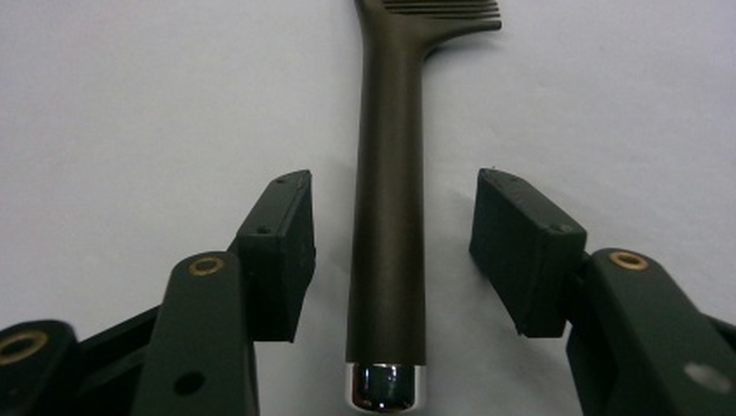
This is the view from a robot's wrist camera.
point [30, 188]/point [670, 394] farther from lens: point [30, 188]
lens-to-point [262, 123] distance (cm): 13.0
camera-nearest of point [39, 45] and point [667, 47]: point [667, 47]
